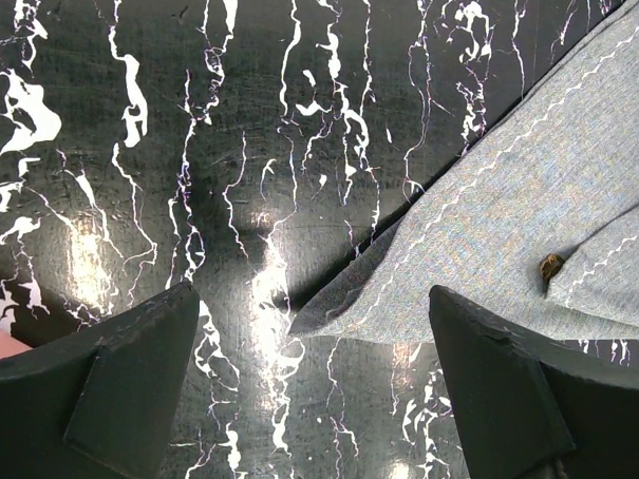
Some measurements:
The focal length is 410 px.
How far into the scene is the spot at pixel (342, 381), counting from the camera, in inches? 12.0 inches
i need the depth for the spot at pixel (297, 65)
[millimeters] 270 millimeters
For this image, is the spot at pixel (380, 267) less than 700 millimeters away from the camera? Yes
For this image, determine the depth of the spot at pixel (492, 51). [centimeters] 31.7 centimeters
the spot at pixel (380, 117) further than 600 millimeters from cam No
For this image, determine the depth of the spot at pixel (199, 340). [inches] 10.5 inches
